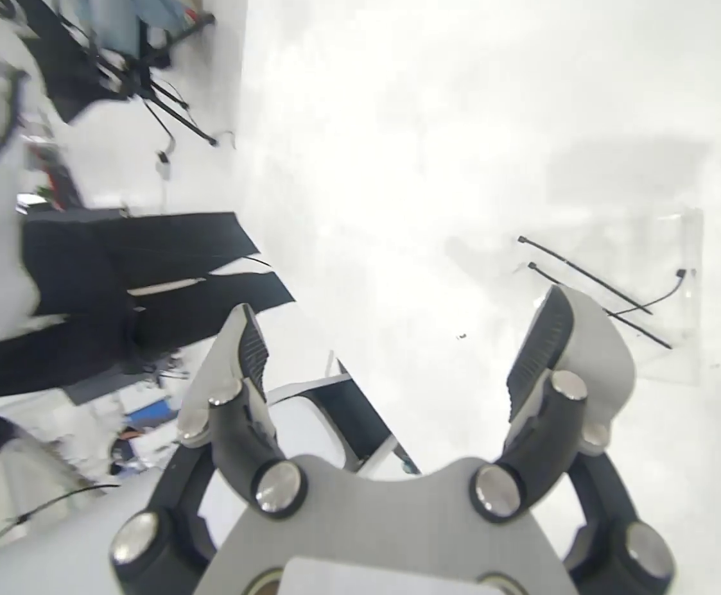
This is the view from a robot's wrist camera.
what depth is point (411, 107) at 24.1 centimetres
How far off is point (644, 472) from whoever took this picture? 19.0 centimetres
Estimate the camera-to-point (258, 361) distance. 10.7 centimetres
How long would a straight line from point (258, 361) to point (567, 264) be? 20.5 centimetres
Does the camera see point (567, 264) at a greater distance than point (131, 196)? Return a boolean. false
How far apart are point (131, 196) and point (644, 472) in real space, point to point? 506.1 centimetres
